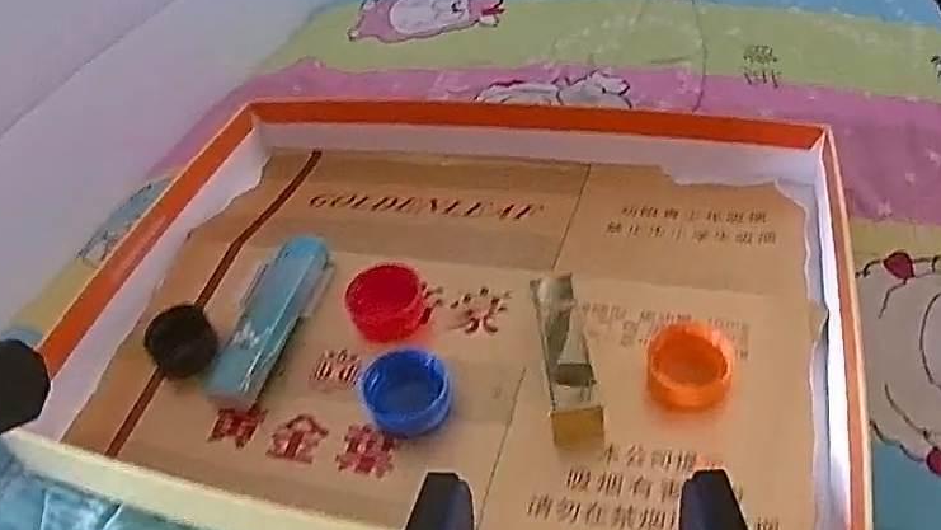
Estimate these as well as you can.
If I tell a helper to swap the orange cap located at x=686, y=353 with the blue cap located at x=403, y=388, in which direction would they carry the blue cap located at x=403, y=388 across the image, right or left? Right
To centre the orange cap located at x=686, y=353 in view, should the wrist camera pan left or right? Right
